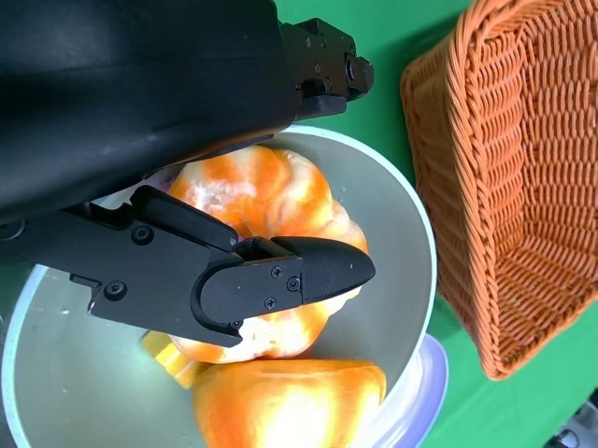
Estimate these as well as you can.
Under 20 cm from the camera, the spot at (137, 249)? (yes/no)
yes
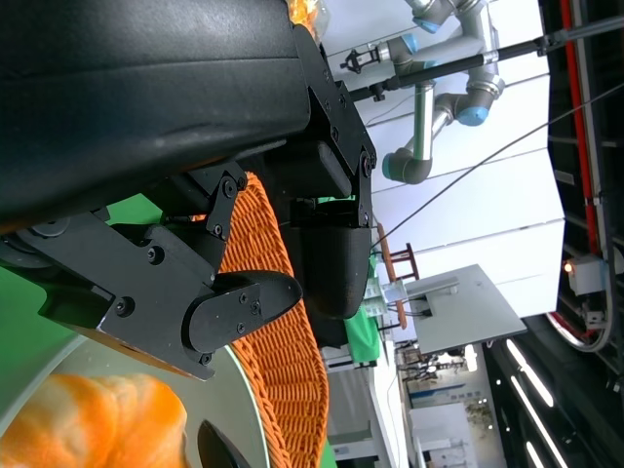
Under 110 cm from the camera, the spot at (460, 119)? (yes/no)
no
